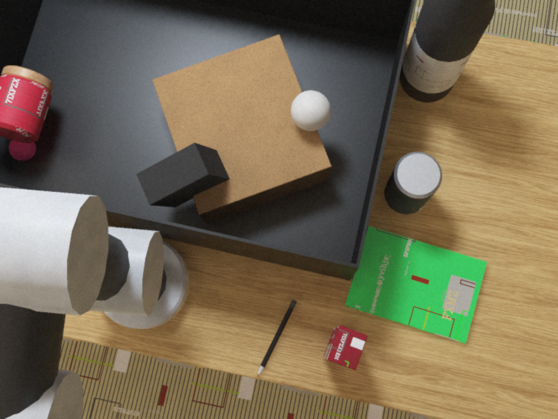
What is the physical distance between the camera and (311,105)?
0.920 meters

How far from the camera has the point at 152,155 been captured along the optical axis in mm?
1056

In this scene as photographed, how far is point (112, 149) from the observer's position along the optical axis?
106.1 centimetres

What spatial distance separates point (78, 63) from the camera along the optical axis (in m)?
1.092

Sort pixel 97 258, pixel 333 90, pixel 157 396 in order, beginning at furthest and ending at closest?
pixel 157 396, pixel 333 90, pixel 97 258

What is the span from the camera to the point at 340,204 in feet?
3.377

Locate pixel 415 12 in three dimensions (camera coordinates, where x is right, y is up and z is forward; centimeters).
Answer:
(39.1, 56.3, 191.4)

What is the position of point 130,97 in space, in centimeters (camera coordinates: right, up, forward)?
(-24.0, 18.1, 107.7)

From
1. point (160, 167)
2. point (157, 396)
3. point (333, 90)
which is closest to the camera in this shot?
point (160, 167)

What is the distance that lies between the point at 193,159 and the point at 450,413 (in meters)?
0.517

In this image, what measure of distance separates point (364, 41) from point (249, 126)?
25.8 centimetres

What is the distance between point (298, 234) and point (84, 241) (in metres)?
0.497

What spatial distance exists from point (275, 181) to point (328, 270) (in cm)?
14.8

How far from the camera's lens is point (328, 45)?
3.550 ft

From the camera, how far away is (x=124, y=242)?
2.593 ft

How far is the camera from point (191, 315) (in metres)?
1.007

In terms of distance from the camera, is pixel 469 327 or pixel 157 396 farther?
pixel 157 396

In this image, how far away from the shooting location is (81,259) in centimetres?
56.2

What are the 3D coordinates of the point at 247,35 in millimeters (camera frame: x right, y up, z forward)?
(-52, 283, 1091)

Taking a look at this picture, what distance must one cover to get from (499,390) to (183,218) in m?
0.534

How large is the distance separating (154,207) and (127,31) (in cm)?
30.0

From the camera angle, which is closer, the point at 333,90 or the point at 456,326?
the point at 456,326

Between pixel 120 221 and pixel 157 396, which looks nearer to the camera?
pixel 120 221
